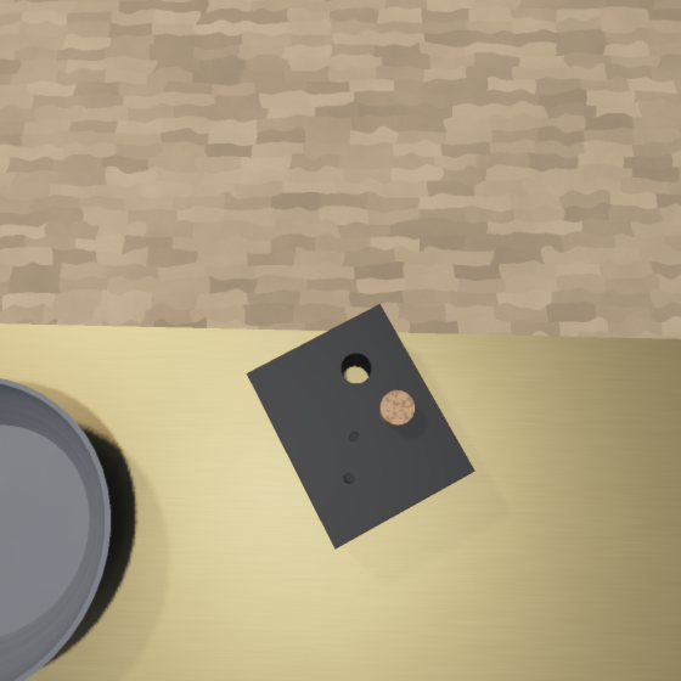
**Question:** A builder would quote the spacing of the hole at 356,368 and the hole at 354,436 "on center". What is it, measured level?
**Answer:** Approximately 31mm.

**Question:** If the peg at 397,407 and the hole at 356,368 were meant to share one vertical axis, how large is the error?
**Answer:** Approximately 26mm.

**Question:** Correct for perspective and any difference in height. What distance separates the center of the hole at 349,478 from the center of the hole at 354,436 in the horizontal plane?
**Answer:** Approximately 18mm.

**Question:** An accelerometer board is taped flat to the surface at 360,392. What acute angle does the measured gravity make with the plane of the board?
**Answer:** Approximately 90 degrees.

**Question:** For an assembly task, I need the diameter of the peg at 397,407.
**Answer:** Approximately 15mm.

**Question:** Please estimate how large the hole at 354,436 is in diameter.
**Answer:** Approximately 5mm.

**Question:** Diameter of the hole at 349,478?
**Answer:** Approximately 5mm.

